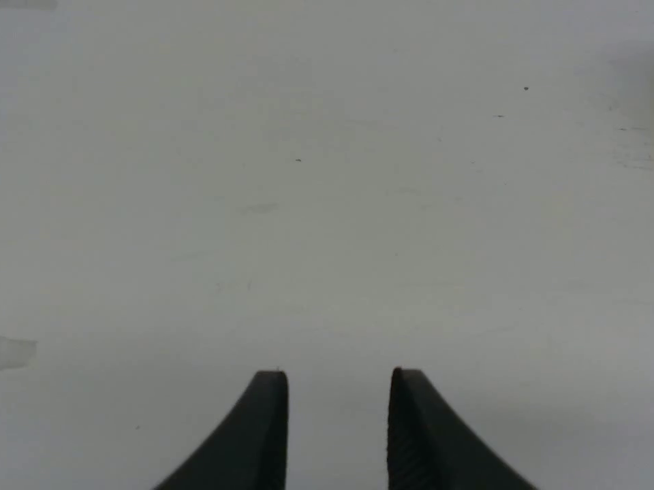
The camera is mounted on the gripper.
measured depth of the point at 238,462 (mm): 81
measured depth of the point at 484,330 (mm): 269
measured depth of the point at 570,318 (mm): 277
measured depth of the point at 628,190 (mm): 350
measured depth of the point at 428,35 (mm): 484
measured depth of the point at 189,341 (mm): 254
